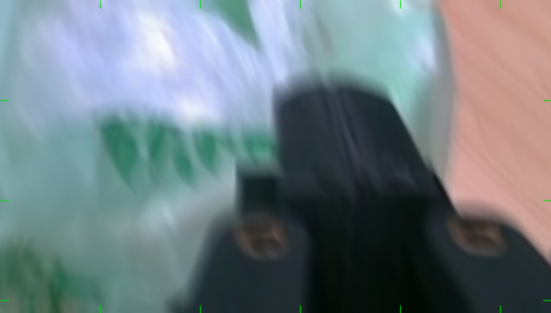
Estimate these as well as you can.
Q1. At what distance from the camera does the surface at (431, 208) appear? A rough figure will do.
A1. 8 cm.

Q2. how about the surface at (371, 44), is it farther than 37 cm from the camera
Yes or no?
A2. No.

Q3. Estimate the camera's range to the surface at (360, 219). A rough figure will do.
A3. 8 cm.

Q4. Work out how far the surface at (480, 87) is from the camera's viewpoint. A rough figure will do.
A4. 38 cm.

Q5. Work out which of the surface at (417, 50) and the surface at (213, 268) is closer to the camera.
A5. The surface at (213, 268).

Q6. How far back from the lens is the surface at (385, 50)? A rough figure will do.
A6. 15 cm.

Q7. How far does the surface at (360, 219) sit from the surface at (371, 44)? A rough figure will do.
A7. 9 cm.

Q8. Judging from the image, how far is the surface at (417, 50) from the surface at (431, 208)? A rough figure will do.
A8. 7 cm.

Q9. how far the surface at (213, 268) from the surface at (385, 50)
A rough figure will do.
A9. 10 cm.

